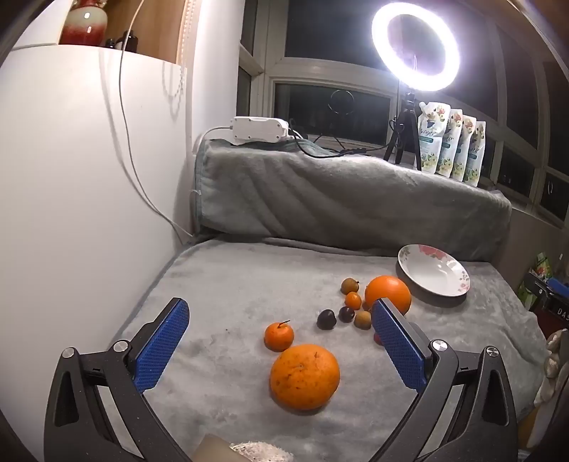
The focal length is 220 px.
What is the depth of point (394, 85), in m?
0.832
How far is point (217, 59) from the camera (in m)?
0.408
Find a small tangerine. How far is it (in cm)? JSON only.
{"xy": [279, 336], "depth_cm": 24.4}
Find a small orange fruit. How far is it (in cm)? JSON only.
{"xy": [353, 300], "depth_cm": 31.3}
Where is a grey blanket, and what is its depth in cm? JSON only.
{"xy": [231, 284], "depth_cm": 35.1}
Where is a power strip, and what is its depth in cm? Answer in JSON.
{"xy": [258, 130], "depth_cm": 41.4}
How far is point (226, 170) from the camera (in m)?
0.418
